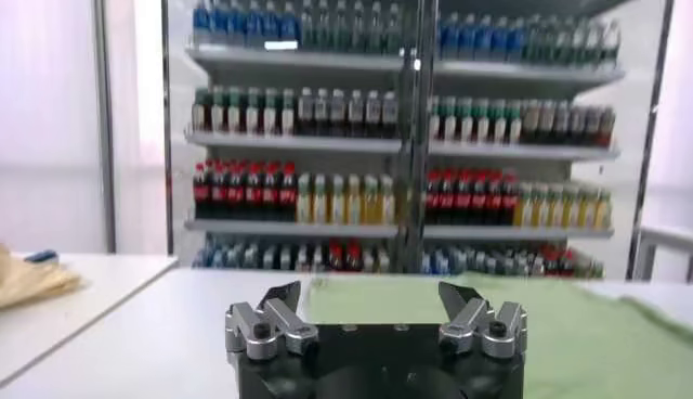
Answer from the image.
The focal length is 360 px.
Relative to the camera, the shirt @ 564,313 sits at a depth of 0.58 m.
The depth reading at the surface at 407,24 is 1.45 m.
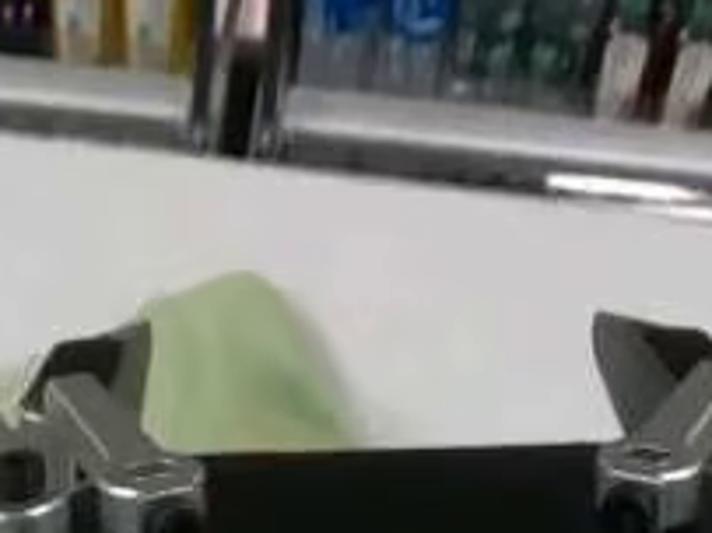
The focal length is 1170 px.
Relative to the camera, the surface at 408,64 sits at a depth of 1.18 m.
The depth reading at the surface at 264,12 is 1.07 m.
